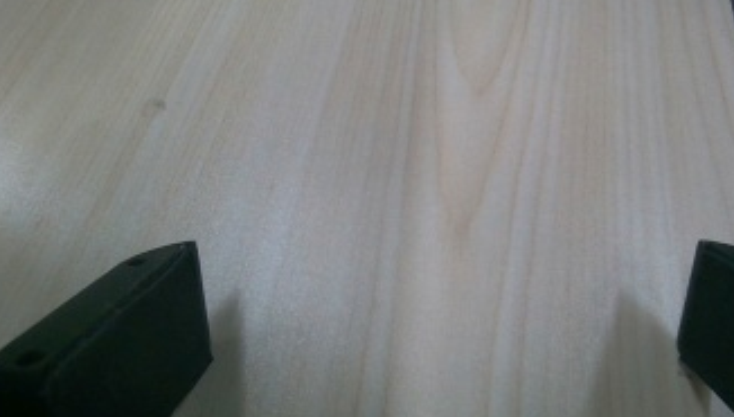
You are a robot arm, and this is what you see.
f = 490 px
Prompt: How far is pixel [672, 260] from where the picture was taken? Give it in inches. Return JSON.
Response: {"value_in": 4.0}

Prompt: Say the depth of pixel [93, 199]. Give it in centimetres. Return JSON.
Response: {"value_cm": 11.6}

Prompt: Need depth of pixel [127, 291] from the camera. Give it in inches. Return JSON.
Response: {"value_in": 2.6}

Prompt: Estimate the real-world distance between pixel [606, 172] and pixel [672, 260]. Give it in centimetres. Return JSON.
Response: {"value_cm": 2.5}

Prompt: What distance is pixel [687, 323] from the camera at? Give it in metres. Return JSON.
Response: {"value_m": 0.088}

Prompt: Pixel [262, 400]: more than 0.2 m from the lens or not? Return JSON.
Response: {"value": false}

